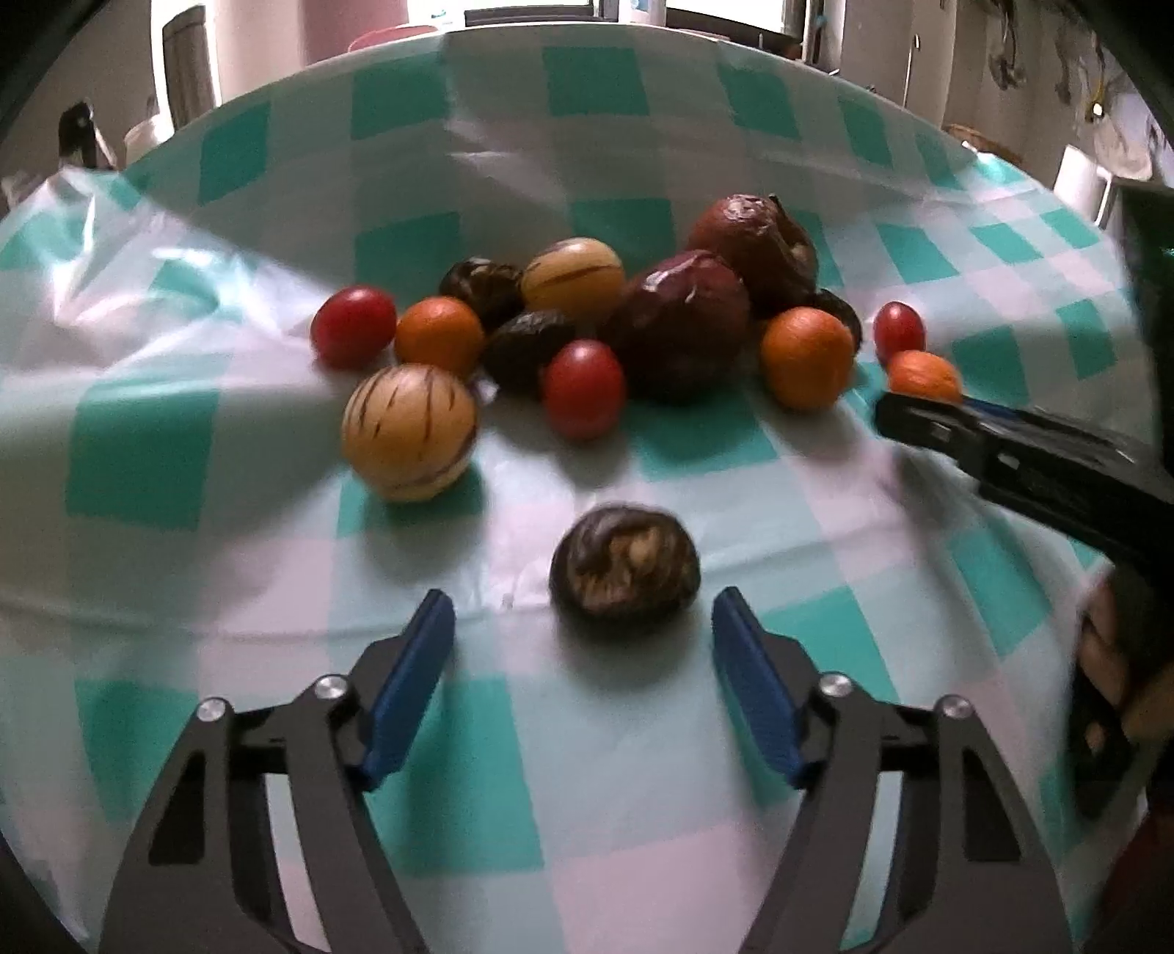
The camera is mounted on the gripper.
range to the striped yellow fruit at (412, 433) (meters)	0.124
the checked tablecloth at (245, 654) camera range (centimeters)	11.1
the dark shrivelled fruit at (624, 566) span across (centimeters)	4.0
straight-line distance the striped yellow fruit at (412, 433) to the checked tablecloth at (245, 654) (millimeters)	96
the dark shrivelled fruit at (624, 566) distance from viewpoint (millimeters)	113
